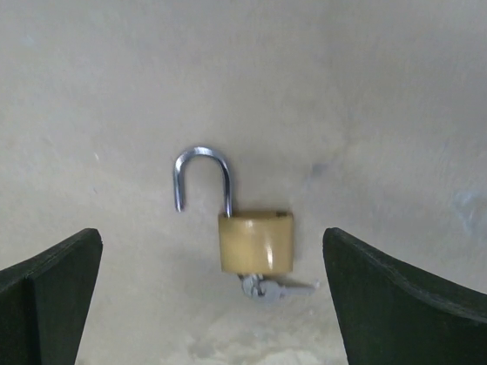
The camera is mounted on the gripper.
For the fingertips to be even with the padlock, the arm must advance 0.021m.
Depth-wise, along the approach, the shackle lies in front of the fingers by 0.052m.
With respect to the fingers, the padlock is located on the right.
